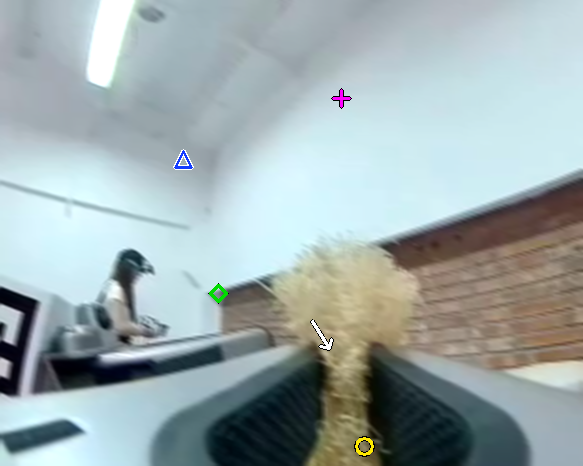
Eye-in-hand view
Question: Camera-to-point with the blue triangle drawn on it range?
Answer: Depth: 10.9 ft.

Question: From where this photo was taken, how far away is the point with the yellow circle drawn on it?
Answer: It's about 0.3 ft away.

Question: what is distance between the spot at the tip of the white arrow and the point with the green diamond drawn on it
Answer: About 10.2 ft apart.

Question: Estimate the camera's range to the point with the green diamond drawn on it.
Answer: 9.9 ft from the camera.

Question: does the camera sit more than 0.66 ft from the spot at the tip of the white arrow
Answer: no

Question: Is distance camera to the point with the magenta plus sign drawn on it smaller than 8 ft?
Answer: yes

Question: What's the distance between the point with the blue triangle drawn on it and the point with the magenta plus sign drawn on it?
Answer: I get 7.5 ft.

